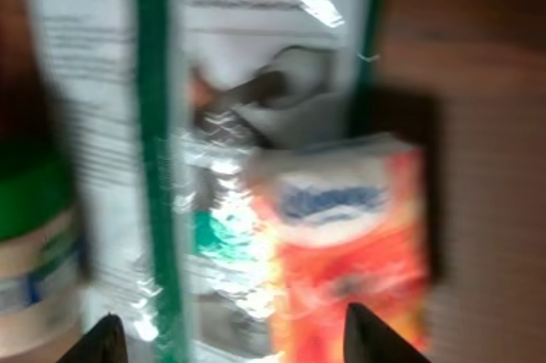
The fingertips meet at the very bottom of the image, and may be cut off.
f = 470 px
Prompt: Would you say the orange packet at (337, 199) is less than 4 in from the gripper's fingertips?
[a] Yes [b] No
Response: [a] Yes

